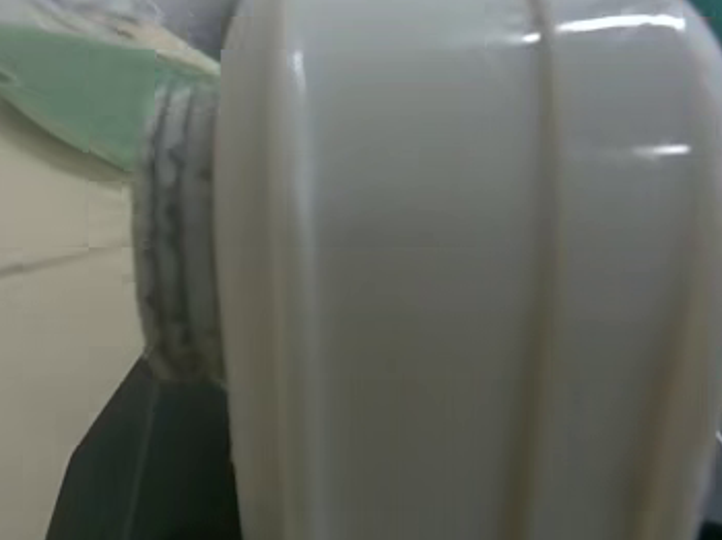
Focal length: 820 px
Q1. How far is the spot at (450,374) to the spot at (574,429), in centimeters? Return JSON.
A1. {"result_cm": 1}

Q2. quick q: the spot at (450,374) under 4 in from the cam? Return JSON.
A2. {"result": true}

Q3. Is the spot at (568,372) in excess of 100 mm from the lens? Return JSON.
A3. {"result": false}

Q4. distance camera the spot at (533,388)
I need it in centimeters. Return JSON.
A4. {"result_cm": 6}

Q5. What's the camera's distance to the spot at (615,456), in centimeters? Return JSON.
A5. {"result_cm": 7}

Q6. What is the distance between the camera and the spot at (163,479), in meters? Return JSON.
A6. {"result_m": 0.06}

